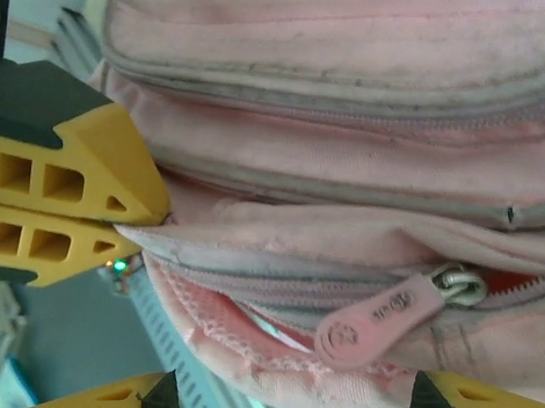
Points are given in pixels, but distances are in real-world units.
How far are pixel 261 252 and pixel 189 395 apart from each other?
0.319 metres

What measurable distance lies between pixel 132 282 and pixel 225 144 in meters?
0.335

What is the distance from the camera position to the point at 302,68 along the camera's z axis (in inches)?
5.46

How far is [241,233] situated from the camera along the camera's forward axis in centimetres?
12.2

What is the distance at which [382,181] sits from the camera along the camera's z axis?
126mm

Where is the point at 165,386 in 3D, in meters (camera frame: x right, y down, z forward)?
(-0.020, 0.034, 0.084)

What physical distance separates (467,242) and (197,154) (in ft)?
0.326

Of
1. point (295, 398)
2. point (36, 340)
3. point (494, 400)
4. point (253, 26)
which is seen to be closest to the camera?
point (494, 400)

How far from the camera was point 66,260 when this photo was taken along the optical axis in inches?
5.00

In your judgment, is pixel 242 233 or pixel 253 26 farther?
pixel 253 26

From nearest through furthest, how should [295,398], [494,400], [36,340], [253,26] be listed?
[494,400], [295,398], [253,26], [36,340]

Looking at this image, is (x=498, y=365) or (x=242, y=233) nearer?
(x=498, y=365)

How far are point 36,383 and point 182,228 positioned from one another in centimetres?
64.1

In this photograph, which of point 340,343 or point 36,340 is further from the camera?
point 36,340

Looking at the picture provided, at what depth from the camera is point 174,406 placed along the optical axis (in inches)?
3.57

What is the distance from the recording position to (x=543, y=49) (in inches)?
4.07

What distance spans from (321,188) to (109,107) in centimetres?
6.8

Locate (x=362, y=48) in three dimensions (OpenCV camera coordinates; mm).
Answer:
(26, -44, 130)

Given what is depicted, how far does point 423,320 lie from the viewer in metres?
0.102

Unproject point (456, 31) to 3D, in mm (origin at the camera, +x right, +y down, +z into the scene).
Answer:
(48, -45, 117)

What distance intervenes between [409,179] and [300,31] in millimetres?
60

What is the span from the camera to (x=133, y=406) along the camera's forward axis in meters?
0.074

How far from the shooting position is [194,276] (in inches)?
5.07
